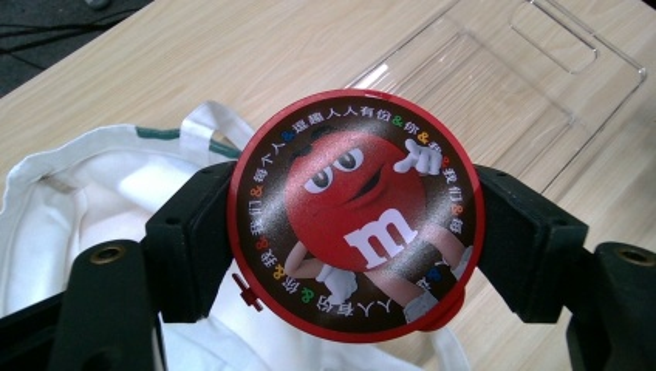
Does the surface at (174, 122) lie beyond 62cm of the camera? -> No
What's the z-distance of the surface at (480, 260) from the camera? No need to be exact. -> About 9cm
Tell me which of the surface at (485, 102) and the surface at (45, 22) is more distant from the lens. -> The surface at (45, 22)
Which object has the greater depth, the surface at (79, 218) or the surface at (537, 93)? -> The surface at (537, 93)
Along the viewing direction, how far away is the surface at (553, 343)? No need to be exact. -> About 28cm
